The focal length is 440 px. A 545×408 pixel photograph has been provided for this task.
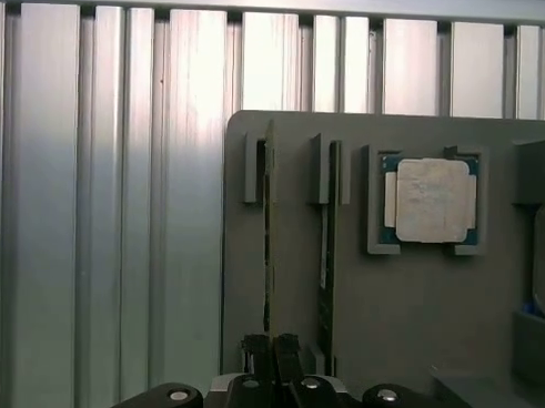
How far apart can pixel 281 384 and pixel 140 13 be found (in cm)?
20.7

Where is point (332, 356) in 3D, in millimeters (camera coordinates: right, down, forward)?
(29, 75, 217)

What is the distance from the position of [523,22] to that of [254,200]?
190 mm

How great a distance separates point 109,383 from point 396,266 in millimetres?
168

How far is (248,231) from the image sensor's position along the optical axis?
0.773ft

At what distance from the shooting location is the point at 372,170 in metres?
0.232

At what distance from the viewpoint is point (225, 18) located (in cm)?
24.0

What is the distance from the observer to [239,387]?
0.349ft

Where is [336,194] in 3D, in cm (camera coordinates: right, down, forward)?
(3.1, -0.5, 21.7)

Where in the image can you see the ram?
(268, 244)

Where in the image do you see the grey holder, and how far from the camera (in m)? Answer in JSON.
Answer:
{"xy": [423, 310], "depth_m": 0.245}

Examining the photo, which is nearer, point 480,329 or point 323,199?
point 323,199

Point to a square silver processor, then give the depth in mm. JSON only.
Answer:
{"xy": [431, 200], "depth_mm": 233}

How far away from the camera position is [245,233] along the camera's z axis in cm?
23.6

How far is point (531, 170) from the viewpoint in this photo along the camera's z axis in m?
0.241

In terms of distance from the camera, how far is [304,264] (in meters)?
0.237

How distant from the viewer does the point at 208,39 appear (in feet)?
0.783

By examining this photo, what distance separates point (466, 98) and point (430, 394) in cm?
16.8

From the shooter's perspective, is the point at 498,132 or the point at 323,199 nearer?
the point at 323,199
